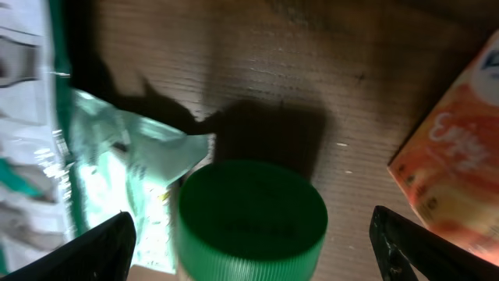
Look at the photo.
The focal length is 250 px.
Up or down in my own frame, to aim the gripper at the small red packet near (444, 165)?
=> Move up.
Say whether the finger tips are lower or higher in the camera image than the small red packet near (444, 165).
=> The finger tips are lower in the camera image.
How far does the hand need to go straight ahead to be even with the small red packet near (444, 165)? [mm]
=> Looks like 15 mm.
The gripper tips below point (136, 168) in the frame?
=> Yes.
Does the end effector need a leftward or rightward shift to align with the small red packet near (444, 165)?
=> Right, as far as I can tell.
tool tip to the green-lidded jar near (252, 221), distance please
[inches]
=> roughly 0.2 in
